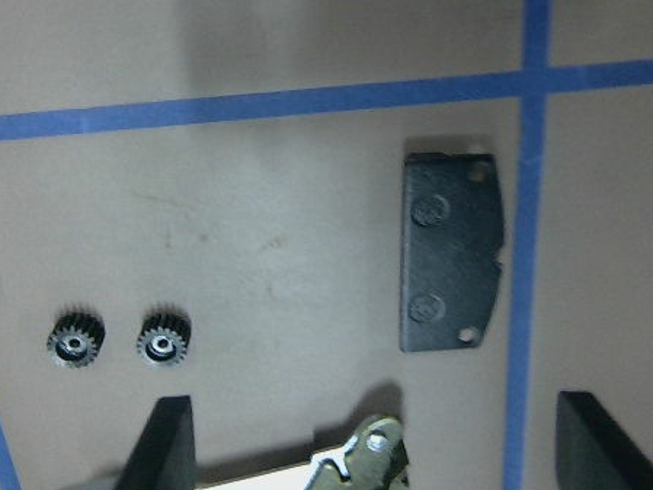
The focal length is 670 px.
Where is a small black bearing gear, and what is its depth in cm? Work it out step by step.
Pixel: (74, 342)
Endpoints: (47, 340), (102, 340)
Apparent size = 102 - 47 = 55 px
Real size ≈ 2.2 cm
Depth = focal length * real size / apparent size = 670 * 2.2 / 55 = 26.8 cm
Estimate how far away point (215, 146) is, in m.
0.261
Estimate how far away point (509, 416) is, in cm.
31.5
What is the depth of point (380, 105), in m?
0.257
